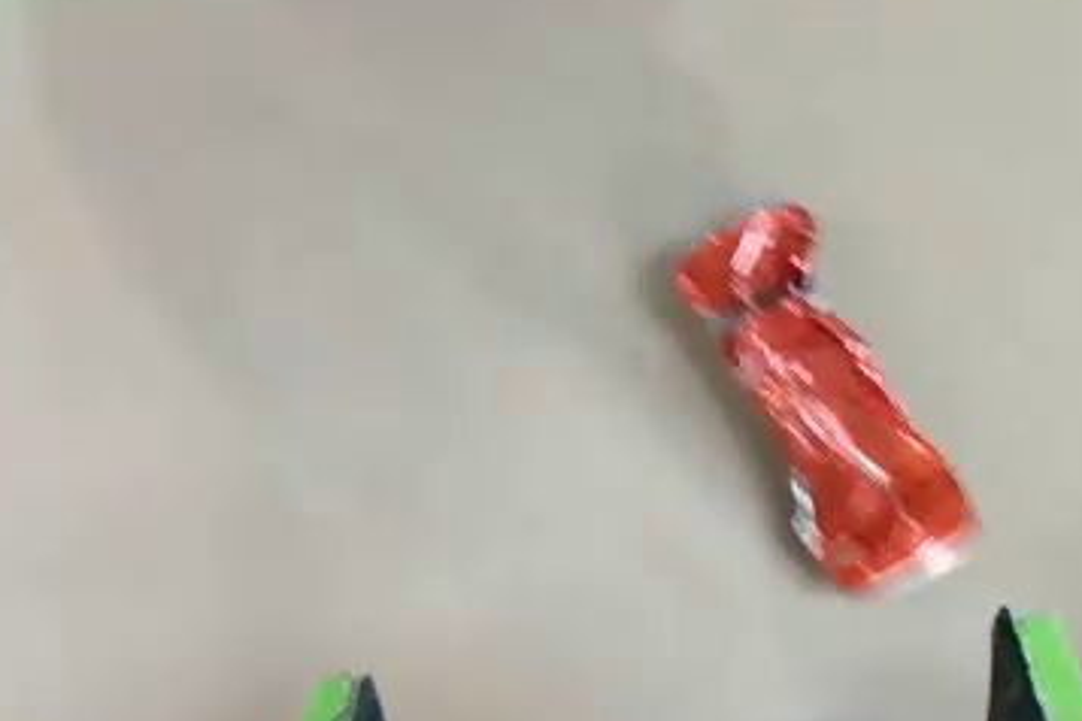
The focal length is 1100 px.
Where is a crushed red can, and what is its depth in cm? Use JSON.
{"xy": [889, 516], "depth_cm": 32.8}
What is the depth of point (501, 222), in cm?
36.7
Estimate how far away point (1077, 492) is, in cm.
39.3
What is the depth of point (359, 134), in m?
0.36
